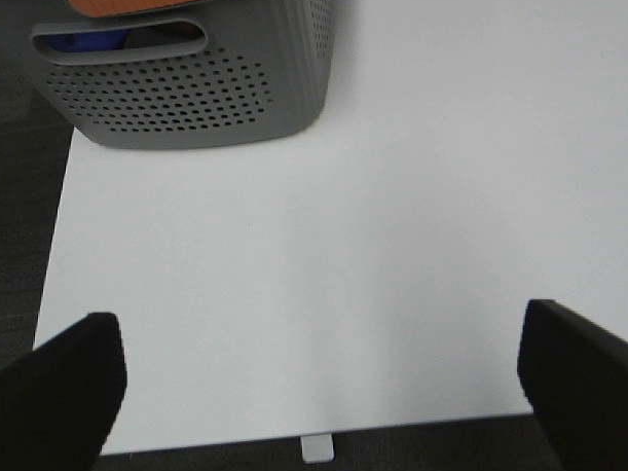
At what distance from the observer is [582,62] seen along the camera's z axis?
1.463ft

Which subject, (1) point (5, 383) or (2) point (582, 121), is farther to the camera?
(2) point (582, 121)

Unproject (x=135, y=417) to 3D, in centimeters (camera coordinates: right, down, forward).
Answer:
(-12.8, 13.0, 37.5)

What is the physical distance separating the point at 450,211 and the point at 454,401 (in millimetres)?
142

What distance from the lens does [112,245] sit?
0.44 meters

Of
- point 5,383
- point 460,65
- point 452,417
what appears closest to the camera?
point 5,383

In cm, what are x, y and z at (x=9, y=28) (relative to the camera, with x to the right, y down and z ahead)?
(-20.1, -13.7, 33.3)

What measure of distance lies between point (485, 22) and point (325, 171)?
22.2 centimetres

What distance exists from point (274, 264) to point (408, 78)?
217mm

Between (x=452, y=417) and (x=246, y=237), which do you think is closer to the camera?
(x=452, y=417)

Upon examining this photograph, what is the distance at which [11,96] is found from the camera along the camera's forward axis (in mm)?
1538

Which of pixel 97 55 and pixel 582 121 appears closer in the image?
pixel 97 55

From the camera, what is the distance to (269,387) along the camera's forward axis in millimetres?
368

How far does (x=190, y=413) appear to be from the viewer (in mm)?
370

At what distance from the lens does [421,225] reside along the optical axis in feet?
1.32

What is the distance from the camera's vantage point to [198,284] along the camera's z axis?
1.348 feet

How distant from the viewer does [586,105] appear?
42.6 centimetres

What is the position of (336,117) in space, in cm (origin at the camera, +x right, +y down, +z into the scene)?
(2.1, -10.8, 46.1)

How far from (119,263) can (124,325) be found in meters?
0.06

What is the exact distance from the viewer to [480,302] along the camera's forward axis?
1.210ft

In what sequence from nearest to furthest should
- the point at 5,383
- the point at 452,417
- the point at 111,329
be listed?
the point at 5,383 → the point at 111,329 → the point at 452,417

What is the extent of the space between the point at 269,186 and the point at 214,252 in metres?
0.07

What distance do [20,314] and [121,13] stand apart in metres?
1.12
